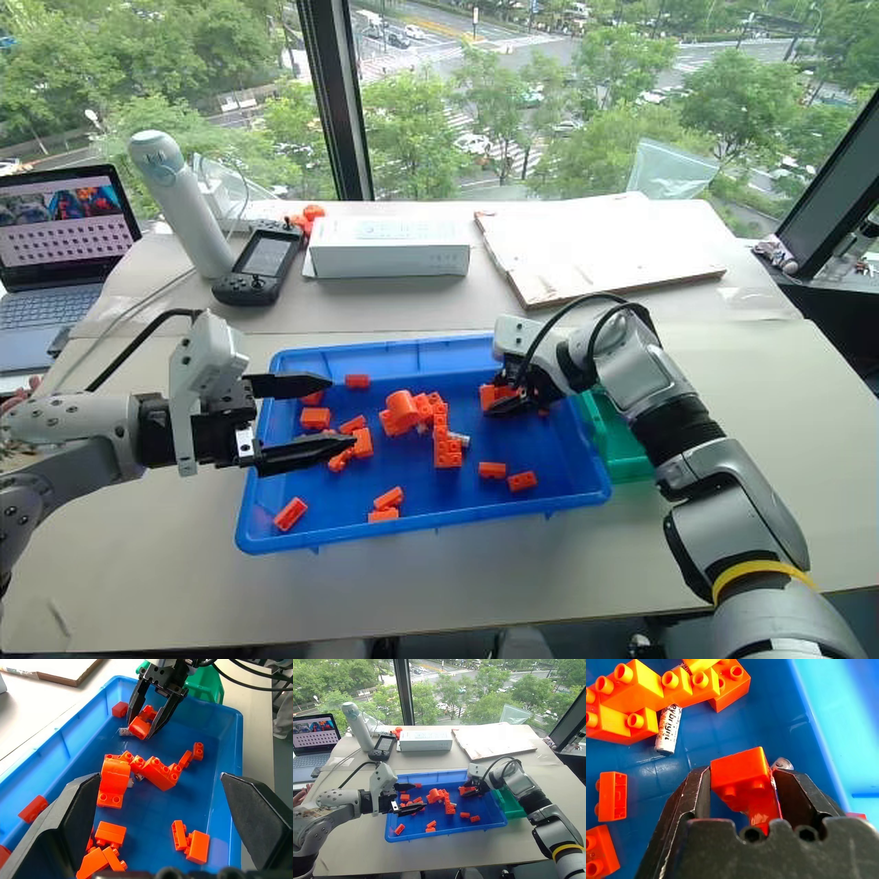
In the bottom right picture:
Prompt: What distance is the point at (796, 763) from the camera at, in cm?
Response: approx. 13.2 centimeters

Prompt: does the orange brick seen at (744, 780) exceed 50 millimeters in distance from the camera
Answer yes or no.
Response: yes

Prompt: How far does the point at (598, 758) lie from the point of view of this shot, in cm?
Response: approx. 13.0 centimeters

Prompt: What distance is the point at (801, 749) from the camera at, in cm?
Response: approx. 13.5 centimeters

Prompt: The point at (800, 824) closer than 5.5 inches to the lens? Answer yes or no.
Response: yes

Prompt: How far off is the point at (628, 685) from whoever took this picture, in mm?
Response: approx. 99 millimeters

